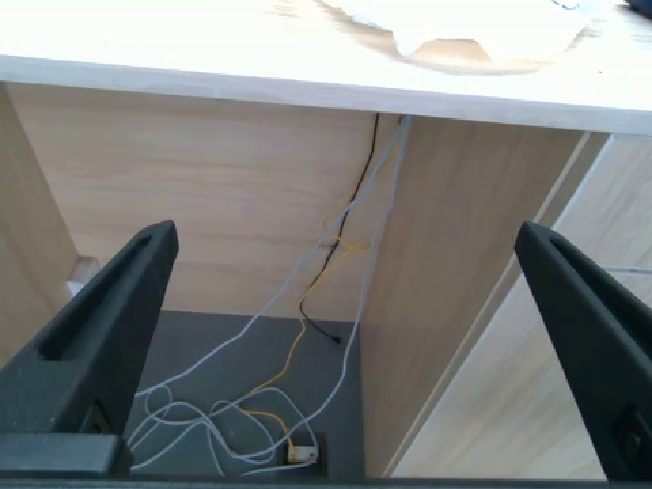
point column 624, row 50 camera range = 35.6cm.
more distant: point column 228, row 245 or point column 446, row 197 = Point column 228, row 245.
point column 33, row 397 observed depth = 7.2cm.
